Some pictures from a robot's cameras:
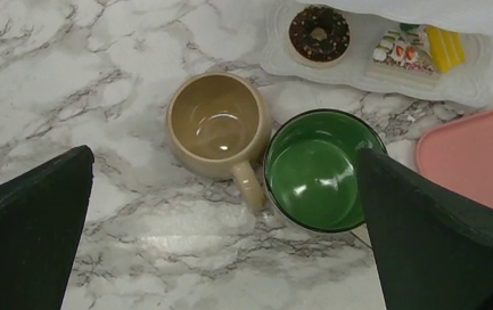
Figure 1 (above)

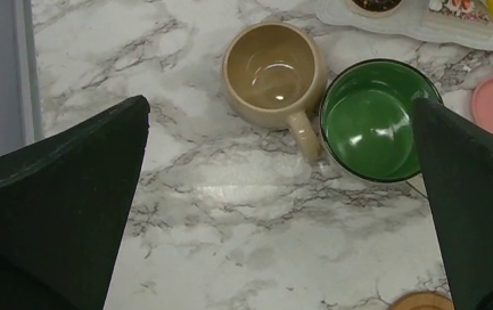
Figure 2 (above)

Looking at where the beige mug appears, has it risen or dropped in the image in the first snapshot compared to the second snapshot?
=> dropped
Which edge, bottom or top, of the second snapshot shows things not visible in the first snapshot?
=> bottom
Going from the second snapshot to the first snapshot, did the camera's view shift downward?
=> no
